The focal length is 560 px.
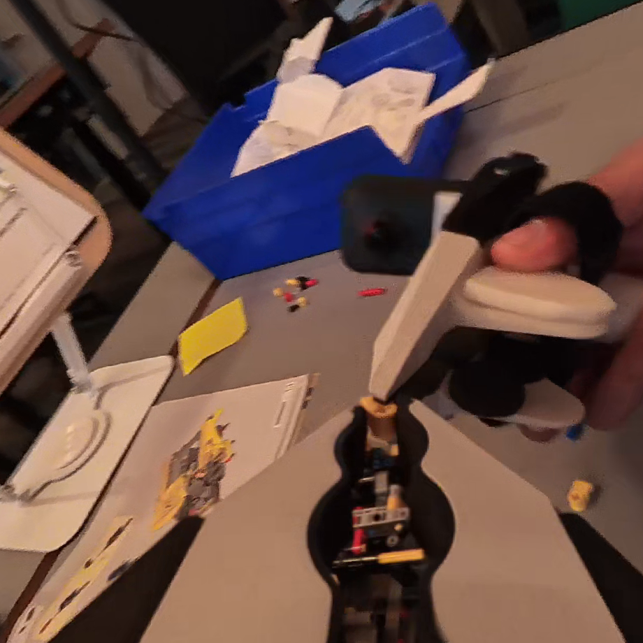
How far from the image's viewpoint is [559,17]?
70.5cm

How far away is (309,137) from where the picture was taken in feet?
1.927

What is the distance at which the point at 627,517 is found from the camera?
0.241 meters

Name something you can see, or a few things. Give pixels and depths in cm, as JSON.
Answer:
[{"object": "yellow slip", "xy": [212, 333], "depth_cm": 60.8}, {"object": "blue bin", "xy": [300, 203], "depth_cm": 56.5}, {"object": "partly built lego model", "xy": [377, 523], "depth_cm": 28.7}, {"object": "instruction booklet", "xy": [220, 442], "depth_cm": 46.7}]

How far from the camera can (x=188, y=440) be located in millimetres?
496

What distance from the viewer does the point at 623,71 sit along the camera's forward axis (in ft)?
1.788
